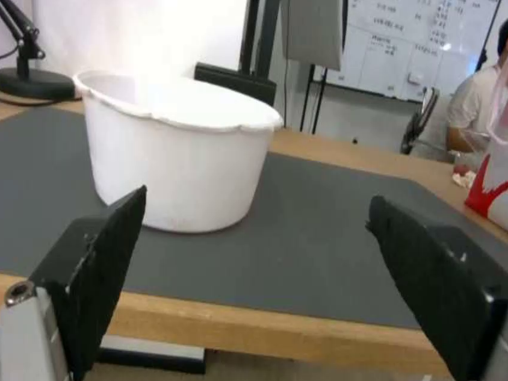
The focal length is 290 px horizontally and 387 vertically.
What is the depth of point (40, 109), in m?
0.536
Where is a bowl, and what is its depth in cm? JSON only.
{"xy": [177, 155], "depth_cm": 26.9}
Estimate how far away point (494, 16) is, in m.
2.656
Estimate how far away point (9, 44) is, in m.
0.724
